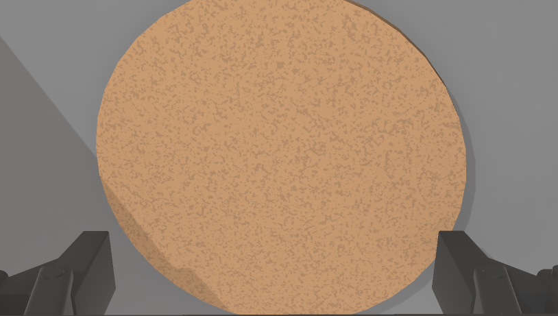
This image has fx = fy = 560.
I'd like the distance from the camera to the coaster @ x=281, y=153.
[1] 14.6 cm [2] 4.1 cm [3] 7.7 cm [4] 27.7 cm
1

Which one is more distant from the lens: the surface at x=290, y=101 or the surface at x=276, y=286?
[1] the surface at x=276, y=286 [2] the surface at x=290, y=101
1

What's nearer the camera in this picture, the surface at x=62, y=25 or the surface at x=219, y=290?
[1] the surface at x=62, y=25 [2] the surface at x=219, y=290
1

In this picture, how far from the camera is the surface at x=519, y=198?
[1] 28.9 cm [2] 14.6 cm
2

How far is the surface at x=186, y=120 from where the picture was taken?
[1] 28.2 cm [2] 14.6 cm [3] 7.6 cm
2

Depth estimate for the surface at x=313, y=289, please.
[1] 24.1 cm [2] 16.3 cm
2

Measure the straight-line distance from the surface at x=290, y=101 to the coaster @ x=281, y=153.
1.5 cm

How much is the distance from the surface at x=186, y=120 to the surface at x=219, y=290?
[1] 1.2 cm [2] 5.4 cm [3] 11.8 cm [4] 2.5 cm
2

